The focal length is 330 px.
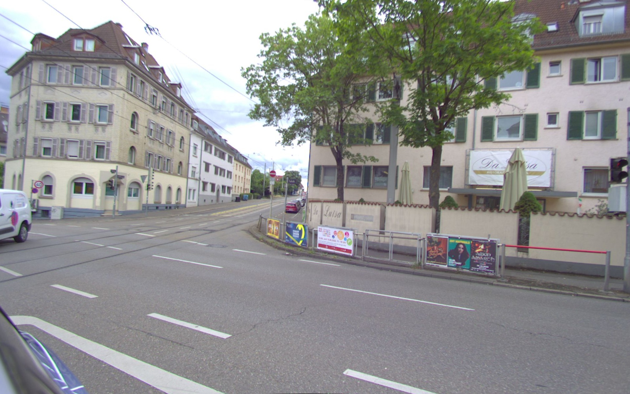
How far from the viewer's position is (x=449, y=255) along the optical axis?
9275 millimetres

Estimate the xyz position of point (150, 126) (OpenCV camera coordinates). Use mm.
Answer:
(-15928, -6678, 32688)

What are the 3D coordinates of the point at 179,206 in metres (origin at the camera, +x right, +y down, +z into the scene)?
(-16.09, 1.24, 40.40)

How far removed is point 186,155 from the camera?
138 ft

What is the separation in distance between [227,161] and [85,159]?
3259cm

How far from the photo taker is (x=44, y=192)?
28225mm

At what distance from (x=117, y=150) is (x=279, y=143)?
16.3 meters

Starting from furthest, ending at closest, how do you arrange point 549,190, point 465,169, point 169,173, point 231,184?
1. point 231,184
2. point 169,173
3. point 465,169
4. point 549,190

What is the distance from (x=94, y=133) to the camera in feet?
92.0

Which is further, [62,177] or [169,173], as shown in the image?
[169,173]

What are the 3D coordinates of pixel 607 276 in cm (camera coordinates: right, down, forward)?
(796, 210, 877)

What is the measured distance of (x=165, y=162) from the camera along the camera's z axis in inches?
1428

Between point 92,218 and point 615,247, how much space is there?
1257 inches

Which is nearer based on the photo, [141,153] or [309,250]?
[309,250]

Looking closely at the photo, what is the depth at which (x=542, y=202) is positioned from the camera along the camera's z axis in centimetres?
1025

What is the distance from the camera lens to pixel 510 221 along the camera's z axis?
10.1m

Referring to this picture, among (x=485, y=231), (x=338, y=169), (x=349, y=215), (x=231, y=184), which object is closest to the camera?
(x=485, y=231)

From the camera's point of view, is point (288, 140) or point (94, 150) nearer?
point (288, 140)

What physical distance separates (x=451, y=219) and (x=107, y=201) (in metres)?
28.4

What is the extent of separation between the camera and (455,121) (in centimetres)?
1213

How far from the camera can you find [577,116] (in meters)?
17.5

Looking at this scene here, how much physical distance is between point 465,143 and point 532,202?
10532mm

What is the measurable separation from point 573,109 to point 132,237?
75.7ft
